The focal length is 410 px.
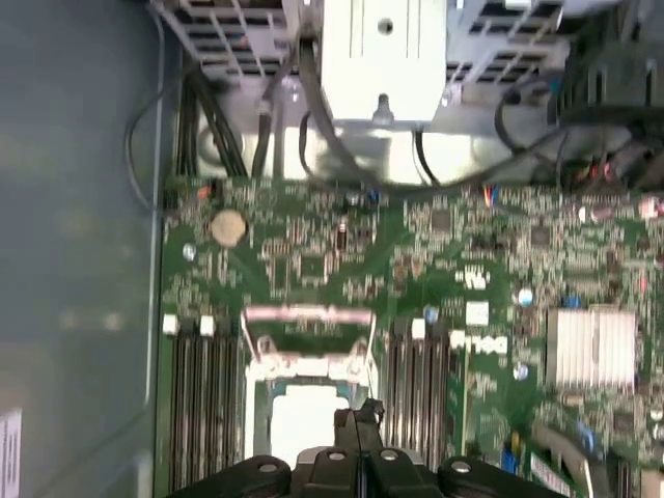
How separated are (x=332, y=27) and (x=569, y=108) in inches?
4.33

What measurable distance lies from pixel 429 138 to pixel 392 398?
158 millimetres

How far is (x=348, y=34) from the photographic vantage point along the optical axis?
0.159 m

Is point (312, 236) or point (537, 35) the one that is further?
point (312, 236)

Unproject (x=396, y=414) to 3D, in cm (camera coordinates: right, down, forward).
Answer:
(3.8, 9.2, 23.6)

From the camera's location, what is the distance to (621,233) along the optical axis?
0.239 metres

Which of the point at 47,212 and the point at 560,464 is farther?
the point at 560,464

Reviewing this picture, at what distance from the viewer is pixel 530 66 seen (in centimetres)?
22.4

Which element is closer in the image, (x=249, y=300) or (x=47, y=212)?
(x=47, y=212)

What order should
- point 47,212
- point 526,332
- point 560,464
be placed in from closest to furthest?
point 47,212
point 560,464
point 526,332

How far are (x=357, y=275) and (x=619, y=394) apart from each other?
0.169 m

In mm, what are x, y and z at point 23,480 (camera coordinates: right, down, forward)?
(-106, 78, 140)

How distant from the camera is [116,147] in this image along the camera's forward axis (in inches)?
7.52

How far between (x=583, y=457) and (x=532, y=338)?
7.4cm

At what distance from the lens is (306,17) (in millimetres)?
182

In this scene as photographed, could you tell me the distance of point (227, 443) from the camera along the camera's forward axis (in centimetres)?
23.8

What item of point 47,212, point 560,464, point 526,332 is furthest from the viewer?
point 526,332

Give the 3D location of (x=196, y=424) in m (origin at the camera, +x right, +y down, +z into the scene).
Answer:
(-0.078, 0.099, 0.237)

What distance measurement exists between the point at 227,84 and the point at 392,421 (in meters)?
0.228

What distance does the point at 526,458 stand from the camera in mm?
215

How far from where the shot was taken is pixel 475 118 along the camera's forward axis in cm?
25.5

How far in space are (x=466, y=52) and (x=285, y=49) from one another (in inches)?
3.70

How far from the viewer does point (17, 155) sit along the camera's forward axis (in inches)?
4.97
